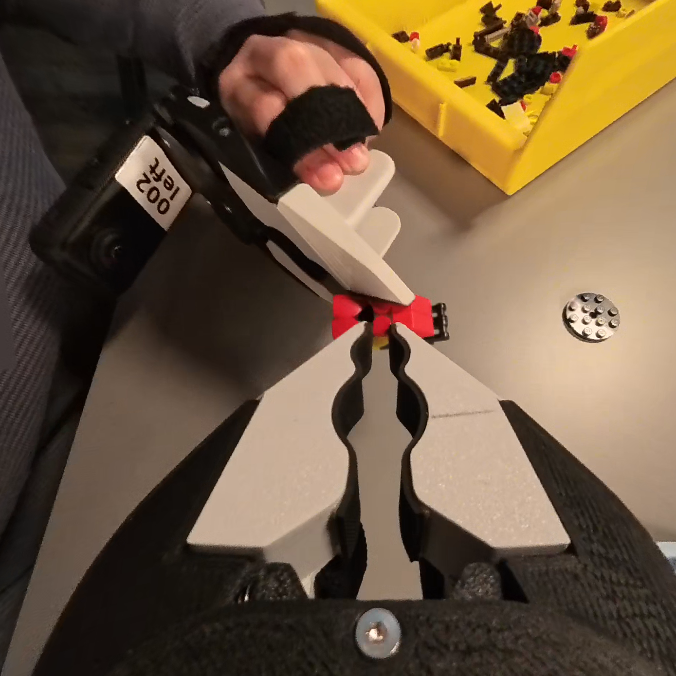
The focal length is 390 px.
Seen from the camera, the black round plate at pixel <591, 317> lies at a depth of 22 centimeters.
Relative to the yellow bin at pixel <471, 147>, pixel <528, 53> is further back by 7 centimeters.
The camera is separated from the table at pixel <623, 425> by 20 centimeters.
